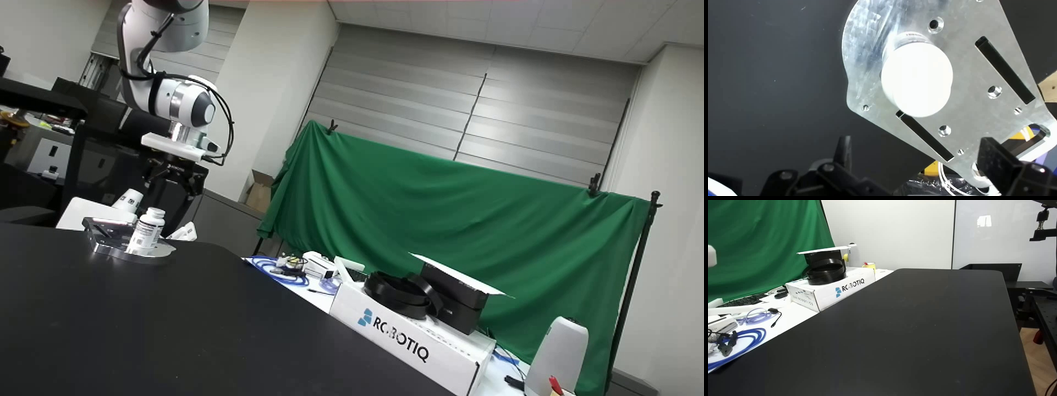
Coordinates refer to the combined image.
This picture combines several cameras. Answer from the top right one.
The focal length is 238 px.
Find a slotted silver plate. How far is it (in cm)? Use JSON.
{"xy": [967, 74], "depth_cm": 25.7}
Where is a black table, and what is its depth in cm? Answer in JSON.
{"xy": [760, 81], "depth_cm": 29.2}
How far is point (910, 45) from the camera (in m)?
0.181
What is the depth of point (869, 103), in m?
0.277
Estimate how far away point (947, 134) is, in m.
0.292
